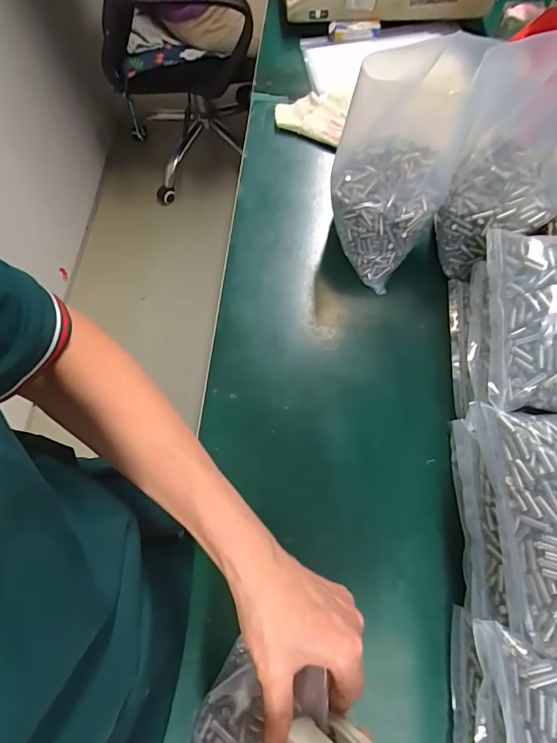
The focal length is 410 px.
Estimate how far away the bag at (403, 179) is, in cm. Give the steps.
Edge pixels: (460, 31), (376, 291)
Real span ≈ 30.2 cm
Apparent span = √((460 - 376)² + (291 - 31)²) = 273 px
Distance = focal length × real span / apparent span = 410 × 30.2 / 273 = 45.4 cm
